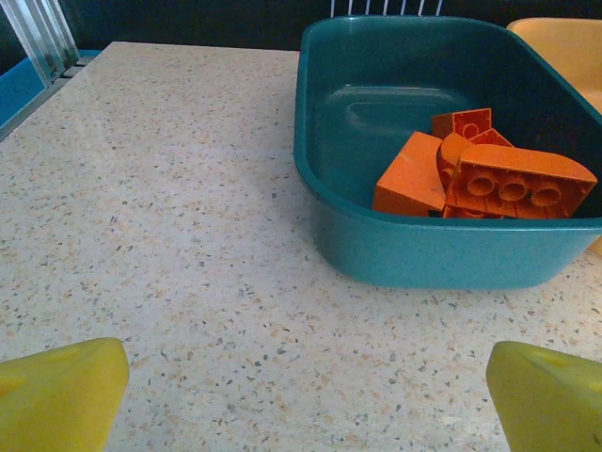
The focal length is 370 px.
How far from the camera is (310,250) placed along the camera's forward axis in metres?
0.22

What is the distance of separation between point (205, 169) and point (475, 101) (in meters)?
0.24

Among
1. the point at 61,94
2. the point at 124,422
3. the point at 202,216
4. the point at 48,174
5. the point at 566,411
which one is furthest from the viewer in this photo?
the point at 61,94

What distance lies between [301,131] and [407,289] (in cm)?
10.2

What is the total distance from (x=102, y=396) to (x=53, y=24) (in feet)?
1.57

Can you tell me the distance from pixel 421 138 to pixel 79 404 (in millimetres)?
223

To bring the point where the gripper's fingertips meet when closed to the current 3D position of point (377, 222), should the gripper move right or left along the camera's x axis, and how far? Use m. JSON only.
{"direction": "right", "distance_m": 0.029}

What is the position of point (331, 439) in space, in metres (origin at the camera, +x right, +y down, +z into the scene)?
(0.013, 0.088, 0.150)

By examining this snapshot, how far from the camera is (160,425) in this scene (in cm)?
15.2

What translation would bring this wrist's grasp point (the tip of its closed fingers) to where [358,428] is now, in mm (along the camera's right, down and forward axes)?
(23, 51, 60)

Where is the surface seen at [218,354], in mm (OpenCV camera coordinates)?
(-39, 61, 173)

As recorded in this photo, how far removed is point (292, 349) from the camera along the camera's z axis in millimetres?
176

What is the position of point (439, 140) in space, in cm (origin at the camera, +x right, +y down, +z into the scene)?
(8.9, -5.5, 23.5)

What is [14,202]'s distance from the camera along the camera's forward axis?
9.46 inches

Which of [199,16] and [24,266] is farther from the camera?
[199,16]

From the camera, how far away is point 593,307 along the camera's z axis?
195mm

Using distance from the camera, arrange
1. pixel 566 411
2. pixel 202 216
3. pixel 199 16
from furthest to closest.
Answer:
pixel 199 16
pixel 202 216
pixel 566 411

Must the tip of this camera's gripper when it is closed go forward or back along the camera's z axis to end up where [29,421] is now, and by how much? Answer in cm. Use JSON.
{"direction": "back", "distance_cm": 3.0}

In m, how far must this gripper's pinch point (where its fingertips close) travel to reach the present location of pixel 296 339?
0.09

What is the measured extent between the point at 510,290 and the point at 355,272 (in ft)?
0.30

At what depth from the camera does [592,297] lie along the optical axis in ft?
0.66

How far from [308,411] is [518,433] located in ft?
0.31

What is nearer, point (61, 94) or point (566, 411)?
point (566, 411)

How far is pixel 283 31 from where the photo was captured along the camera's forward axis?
1.341ft

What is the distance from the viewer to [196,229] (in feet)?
0.75

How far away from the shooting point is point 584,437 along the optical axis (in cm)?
6.3

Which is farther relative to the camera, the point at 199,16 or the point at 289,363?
the point at 199,16
